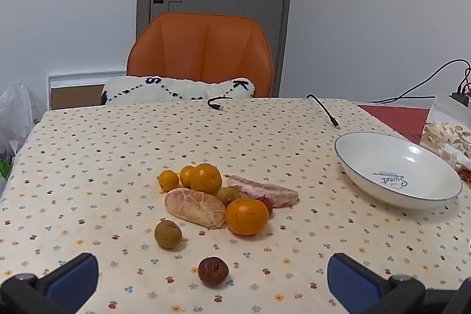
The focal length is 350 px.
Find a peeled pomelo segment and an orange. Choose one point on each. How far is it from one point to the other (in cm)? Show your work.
Peeled pomelo segment: pixel (193, 206), depth: about 37.9 cm
Orange: pixel (245, 216), depth: about 34.6 cm
Difference across the image: about 5.4 cm
Depth difference = 37.9 - 34.6 = 3.3 cm
Distance = sqrt(difference across the image^2 + depth difference^2) = sqrt(5.4^2 + 3.3^2) = 6.3 cm
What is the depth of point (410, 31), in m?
1.10
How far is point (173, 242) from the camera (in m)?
0.33
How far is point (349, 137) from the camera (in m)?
0.53
